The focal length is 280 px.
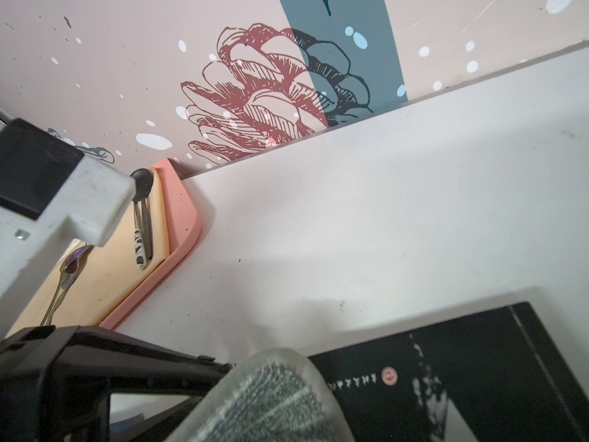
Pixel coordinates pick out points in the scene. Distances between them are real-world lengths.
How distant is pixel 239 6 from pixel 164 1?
0.071 metres

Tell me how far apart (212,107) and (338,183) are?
0.179 metres

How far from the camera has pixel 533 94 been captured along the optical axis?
20.8cm

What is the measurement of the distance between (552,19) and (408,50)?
0.098 m

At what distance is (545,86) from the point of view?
20.7 centimetres

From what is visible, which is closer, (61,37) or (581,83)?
(581,83)

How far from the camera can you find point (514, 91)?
0.217 meters

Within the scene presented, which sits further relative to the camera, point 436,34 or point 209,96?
point 209,96

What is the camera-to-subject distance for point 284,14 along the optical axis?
24.7 cm

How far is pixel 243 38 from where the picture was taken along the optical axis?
26.4 cm

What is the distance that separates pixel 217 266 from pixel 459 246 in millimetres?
174

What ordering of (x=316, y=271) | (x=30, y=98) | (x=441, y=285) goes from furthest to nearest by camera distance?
1. (x=30, y=98)
2. (x=316, y=271)
3. (x=441, y=285)

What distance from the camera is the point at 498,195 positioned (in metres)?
0.160

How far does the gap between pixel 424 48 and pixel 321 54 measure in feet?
0.288

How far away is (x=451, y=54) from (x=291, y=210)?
181 millimetres

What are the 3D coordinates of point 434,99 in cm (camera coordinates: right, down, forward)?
(12.3, -9.9, 25.2)

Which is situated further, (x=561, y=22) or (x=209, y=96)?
(x=209, y=96)

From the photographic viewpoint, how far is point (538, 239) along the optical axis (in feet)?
0.450

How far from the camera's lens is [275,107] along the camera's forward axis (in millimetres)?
308

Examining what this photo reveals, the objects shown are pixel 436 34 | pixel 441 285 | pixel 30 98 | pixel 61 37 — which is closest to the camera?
pixel 441 285

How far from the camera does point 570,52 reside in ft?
0.708

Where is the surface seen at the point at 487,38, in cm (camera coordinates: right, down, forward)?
(15.2, -13.4, 22.9)

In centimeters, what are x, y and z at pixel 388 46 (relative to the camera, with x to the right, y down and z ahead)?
(8.1, -14.0, 24.8)
